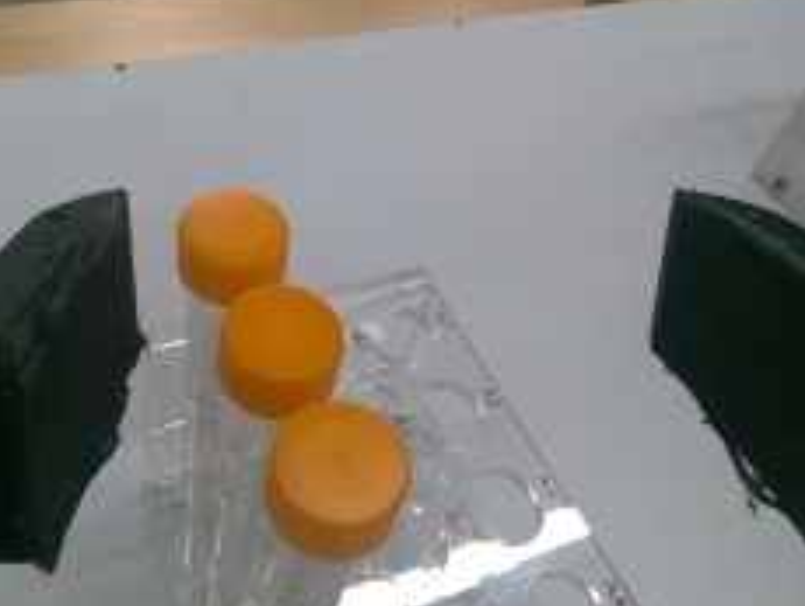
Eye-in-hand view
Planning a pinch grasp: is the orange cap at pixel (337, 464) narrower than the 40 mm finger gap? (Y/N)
Y
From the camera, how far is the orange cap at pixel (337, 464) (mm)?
109 mm
